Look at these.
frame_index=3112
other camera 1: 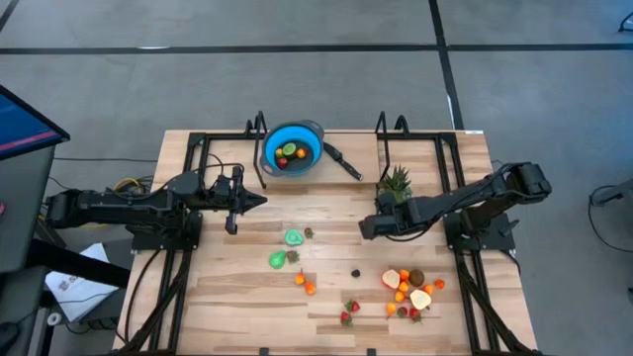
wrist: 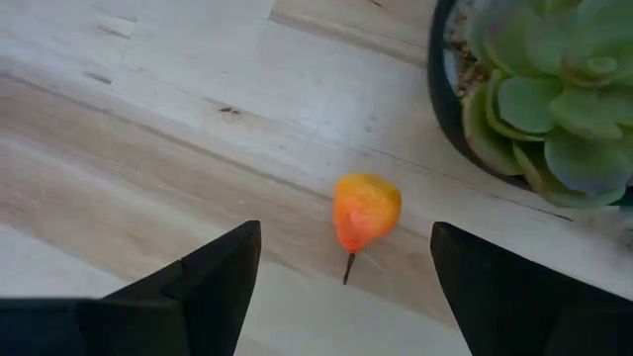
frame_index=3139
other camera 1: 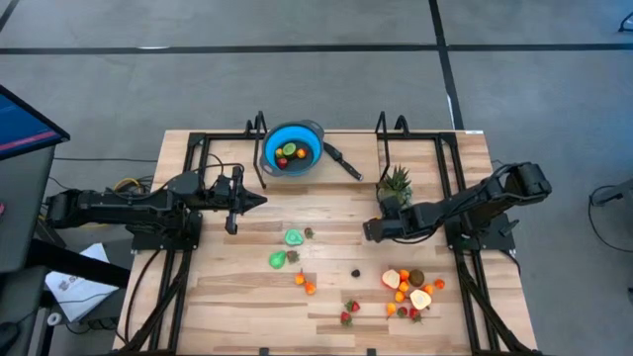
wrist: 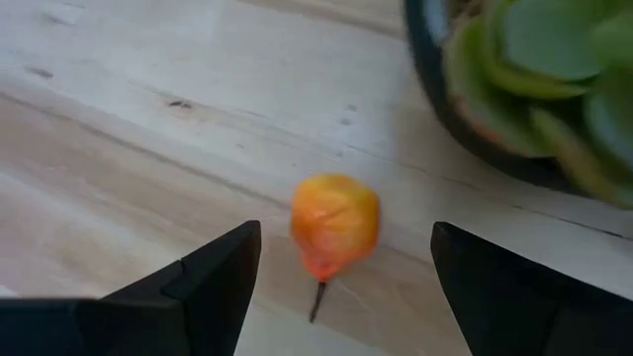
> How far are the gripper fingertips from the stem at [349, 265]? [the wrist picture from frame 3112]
Distance is 5.3 cm.
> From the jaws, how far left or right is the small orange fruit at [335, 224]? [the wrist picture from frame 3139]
0.5 cm left, approximately.
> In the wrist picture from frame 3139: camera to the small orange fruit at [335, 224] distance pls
Estimated at 9.6 cm.
